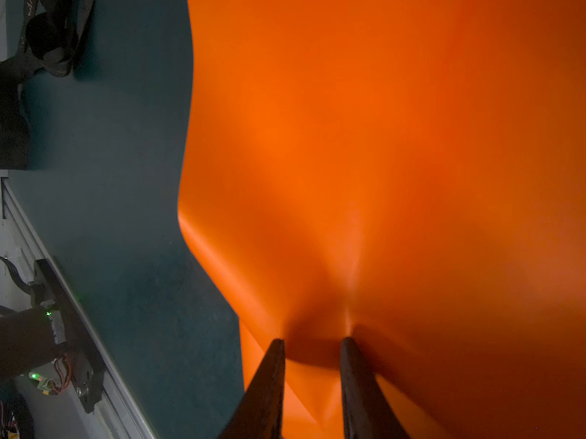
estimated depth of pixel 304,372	104 mm
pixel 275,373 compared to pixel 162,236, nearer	pixel 275,373
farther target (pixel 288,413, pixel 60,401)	pixel 60,401
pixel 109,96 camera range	211 mm
